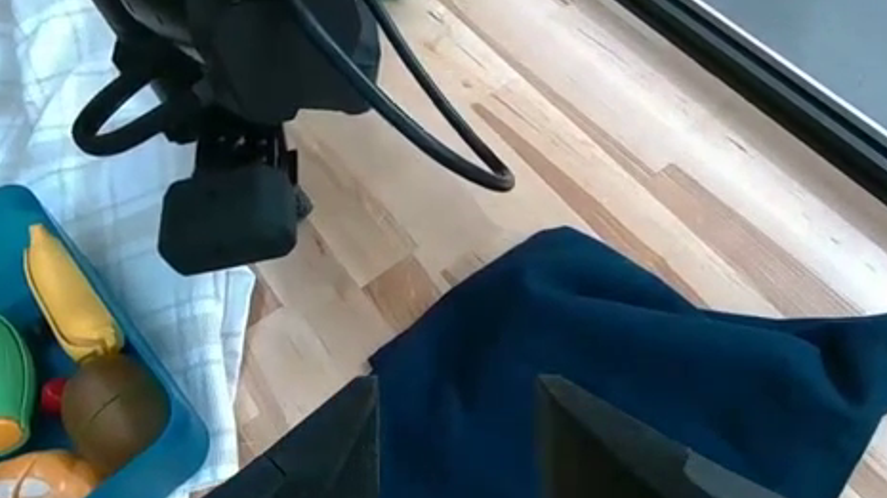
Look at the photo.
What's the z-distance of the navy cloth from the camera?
295 mm

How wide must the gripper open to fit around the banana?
30 mm

